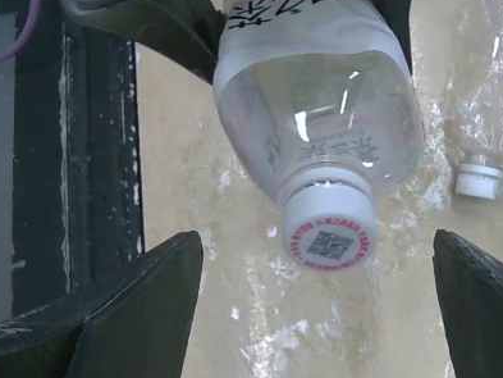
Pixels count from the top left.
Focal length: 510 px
Prompt: To hold on to the white bottle cap at <329, 217> for as long as possible while panning, which way should the camera go, right or left?
Response: right

Prompt: Of left or right, which half of the picture contains the white bottle cap at <329, 217>?
Response: right

